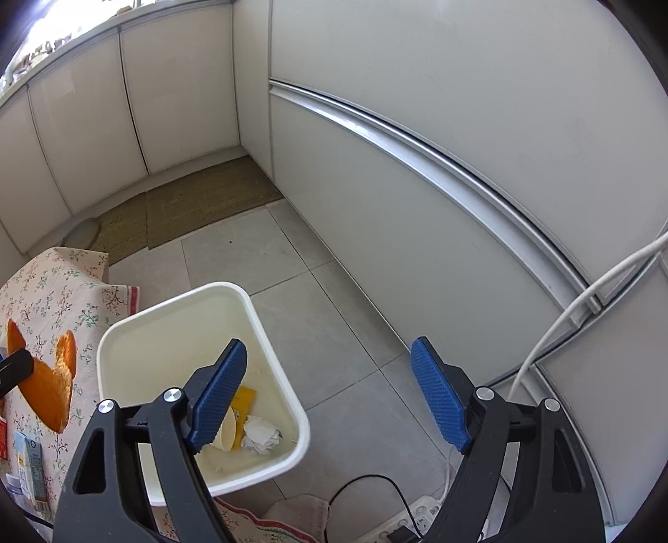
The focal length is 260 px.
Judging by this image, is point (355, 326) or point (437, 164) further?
point (355, 326)

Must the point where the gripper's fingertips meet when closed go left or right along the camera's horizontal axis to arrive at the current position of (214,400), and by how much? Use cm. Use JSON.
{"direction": "left", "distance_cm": 4.1}

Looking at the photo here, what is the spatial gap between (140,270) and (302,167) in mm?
547

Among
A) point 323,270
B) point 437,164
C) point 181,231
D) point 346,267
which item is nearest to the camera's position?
point 437,164

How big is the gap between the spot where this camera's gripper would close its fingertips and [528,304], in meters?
0.21

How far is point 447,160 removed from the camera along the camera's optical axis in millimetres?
223

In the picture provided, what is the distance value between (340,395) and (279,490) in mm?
228

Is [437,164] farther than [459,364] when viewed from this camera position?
No

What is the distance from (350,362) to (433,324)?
218mm

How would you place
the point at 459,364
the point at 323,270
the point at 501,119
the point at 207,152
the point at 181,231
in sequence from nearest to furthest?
the point at 501,119, the point at 459,364, the point at 323,270, the point at 181,231, the point at 207,152

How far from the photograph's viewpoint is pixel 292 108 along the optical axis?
1.470ft

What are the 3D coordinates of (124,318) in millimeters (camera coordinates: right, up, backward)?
(-340, -68, -323)

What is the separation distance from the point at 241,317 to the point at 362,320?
322 millimetres

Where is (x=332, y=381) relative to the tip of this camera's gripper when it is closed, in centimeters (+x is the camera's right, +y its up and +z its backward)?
(0.3, -17.0, -35.2)

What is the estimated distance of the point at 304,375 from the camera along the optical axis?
48.5 cm

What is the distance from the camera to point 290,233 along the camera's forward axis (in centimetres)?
72.3

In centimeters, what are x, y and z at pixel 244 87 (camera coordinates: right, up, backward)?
(-28.0, 61.6, -63.9)

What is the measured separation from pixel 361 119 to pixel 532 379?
0.39 metres

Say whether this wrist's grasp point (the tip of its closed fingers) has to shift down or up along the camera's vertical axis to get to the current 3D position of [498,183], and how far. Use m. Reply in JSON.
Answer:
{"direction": "up", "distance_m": 0.121}

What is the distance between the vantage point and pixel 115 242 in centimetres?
66.4

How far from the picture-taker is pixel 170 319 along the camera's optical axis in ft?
0.90

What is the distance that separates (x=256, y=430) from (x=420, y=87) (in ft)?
1.71

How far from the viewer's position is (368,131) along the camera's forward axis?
0.31 m

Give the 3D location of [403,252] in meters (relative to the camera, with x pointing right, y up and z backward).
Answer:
(0.103, 0.034, -0.352)

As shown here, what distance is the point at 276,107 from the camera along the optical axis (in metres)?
0.51

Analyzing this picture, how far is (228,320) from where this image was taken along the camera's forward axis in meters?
0.32

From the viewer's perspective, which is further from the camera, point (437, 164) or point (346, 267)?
point (346, 267)
